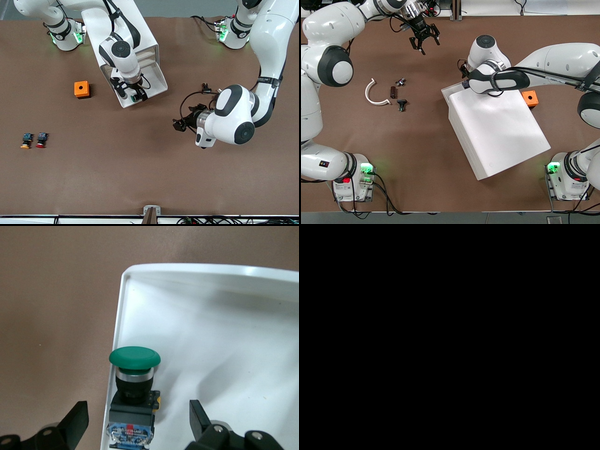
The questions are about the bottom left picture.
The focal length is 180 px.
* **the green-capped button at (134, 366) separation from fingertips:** 2.1in
